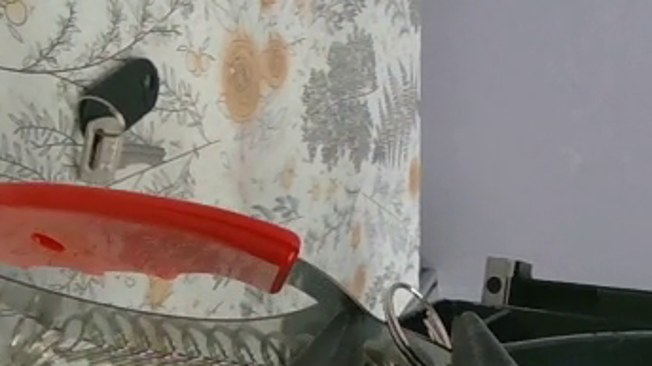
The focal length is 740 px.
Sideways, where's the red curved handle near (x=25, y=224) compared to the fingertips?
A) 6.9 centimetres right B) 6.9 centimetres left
B)
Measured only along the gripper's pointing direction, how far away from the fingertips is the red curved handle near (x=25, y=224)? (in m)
0.006 metres
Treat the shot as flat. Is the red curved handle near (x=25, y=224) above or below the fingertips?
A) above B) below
A)
